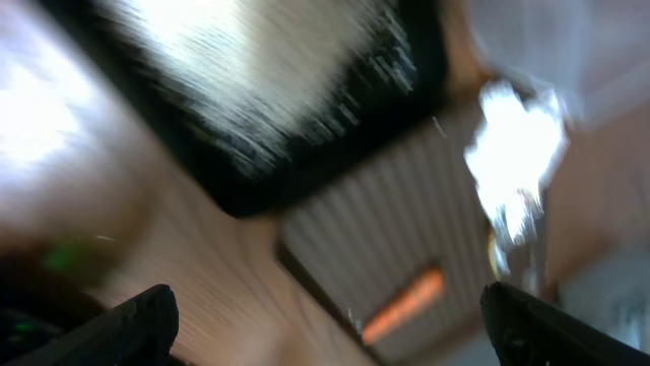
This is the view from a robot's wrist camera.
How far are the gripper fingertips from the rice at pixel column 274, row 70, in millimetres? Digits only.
174
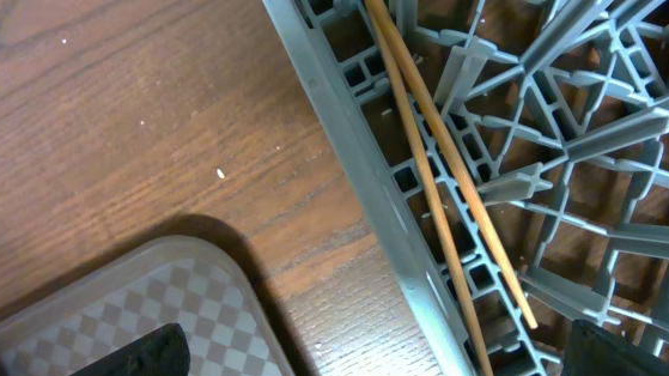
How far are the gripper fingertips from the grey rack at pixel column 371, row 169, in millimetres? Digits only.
67
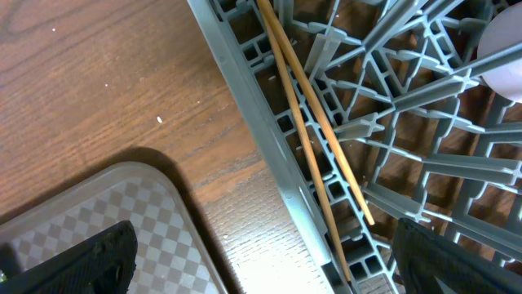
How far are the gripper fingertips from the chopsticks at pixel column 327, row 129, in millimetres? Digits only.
129
